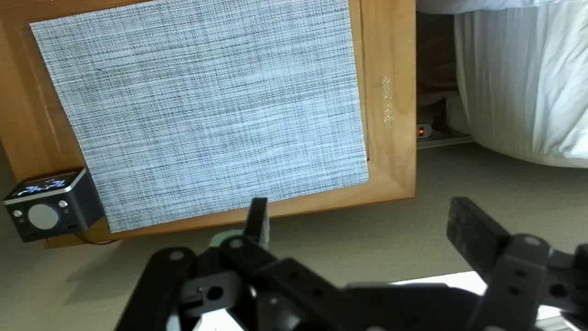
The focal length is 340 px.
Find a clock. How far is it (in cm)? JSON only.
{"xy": [55, 204], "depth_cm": 48.3}
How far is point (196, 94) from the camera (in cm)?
51.5
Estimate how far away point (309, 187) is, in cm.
57.4
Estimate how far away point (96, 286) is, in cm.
59.2
